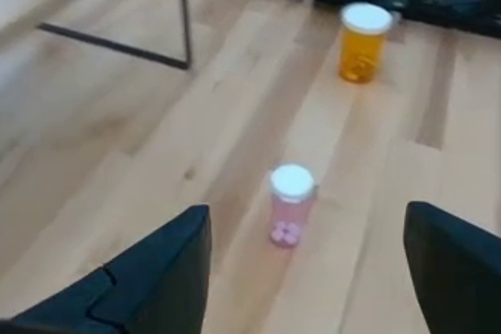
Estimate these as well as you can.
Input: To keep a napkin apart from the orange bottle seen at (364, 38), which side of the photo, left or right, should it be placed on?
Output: left
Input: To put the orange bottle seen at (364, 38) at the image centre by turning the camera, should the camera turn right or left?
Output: right
